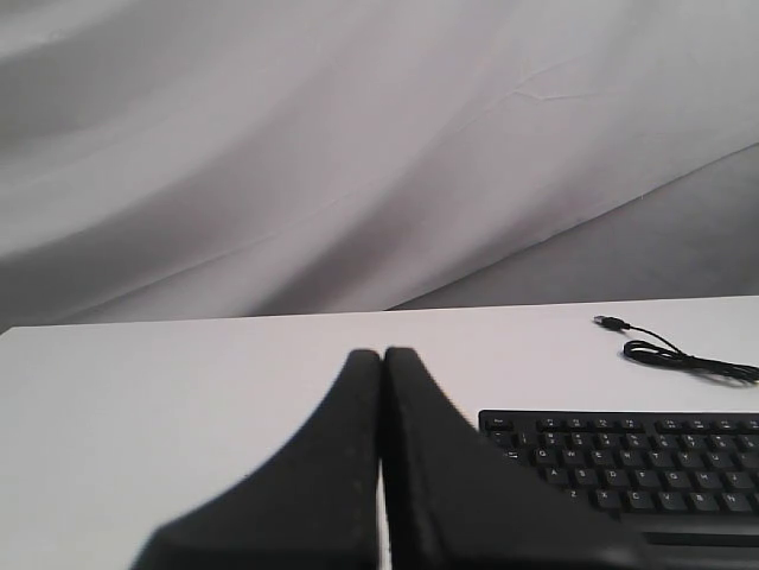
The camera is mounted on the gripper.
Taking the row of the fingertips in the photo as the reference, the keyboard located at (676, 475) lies below it.
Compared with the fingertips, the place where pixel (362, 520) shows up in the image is lower.
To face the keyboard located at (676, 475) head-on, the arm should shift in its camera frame down.
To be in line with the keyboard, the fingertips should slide 15 cm right.
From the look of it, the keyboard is 29 cm from the camera.
